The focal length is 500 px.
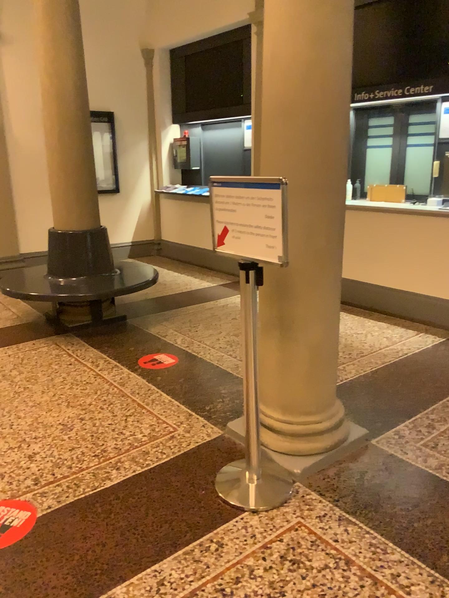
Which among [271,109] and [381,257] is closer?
[271,109]

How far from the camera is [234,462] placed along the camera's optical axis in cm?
235

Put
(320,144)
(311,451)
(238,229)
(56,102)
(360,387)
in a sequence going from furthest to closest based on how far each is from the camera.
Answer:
(56,102), (360,387), (311,451), (320,144), (238,229)

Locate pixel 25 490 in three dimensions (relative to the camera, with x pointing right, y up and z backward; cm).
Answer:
(-88, -88, -221)

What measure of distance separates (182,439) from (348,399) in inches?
42.0

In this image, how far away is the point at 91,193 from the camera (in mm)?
4387

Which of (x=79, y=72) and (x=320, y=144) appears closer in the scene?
(x=320, y=144)

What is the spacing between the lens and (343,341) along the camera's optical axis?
3967 mm

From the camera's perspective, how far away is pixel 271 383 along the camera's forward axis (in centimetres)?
240

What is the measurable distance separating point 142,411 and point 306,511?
47.5 inches

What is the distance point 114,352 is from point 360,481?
7.11 feet

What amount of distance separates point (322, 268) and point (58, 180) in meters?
2.78

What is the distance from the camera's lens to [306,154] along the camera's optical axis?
81.0 inches

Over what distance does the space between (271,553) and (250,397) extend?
0.67m

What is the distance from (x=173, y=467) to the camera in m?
2.38

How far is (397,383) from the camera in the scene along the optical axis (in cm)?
322

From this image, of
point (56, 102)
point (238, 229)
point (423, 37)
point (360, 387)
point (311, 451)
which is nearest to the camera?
point (238, 229)

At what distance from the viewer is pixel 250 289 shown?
228 centimetres

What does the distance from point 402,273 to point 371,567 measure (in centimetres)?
328

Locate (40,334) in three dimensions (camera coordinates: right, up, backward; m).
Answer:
(-1.57, -0.36, -4.23)

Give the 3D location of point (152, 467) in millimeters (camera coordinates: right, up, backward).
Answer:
(-343, -840, -2381)

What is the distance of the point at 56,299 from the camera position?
155 inches

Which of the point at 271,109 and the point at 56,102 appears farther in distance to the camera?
the point at 56,102
